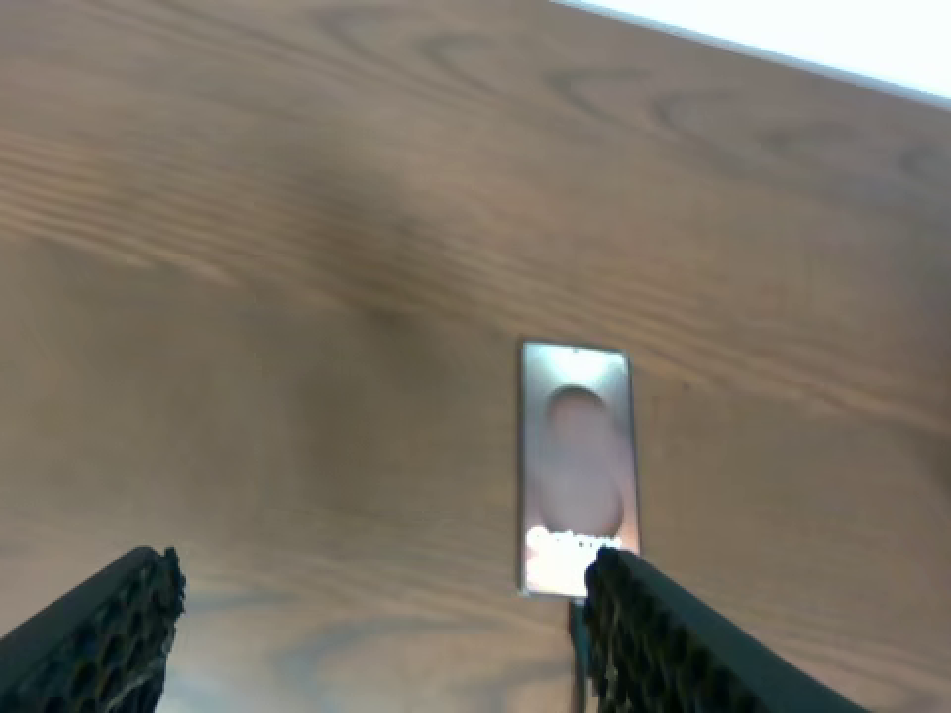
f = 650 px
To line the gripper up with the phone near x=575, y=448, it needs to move 4.8 inches to the right.
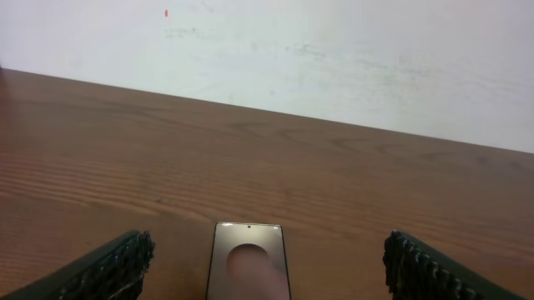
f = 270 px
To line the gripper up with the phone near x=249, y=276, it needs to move 0.7 inches to the left.
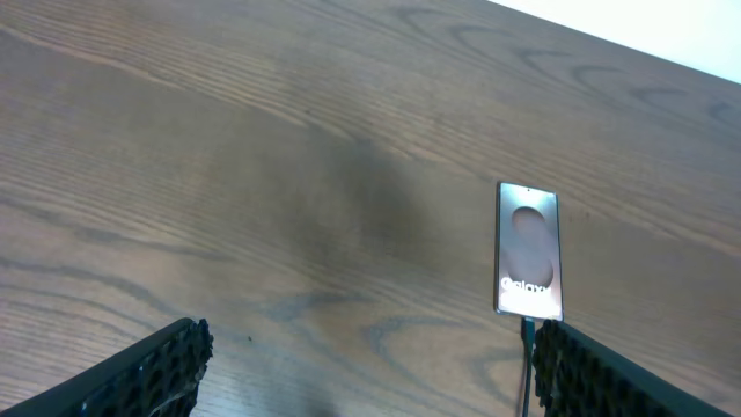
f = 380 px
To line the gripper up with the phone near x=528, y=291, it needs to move 6.8 inches to the right.
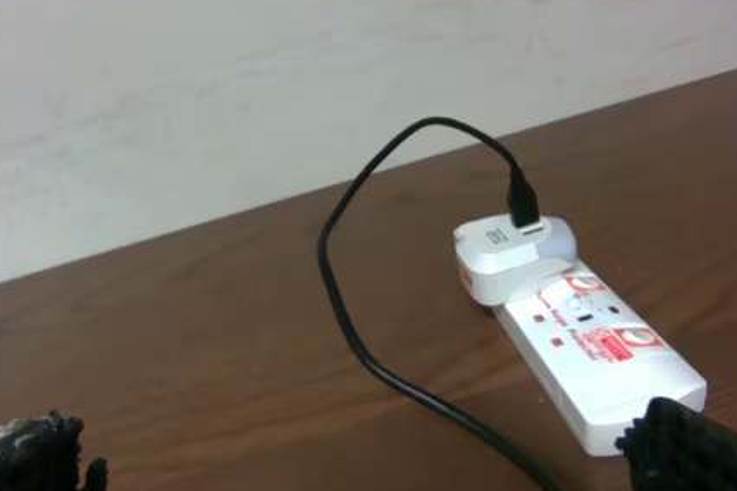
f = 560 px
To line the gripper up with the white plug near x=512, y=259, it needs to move 4.0 inches to the right.
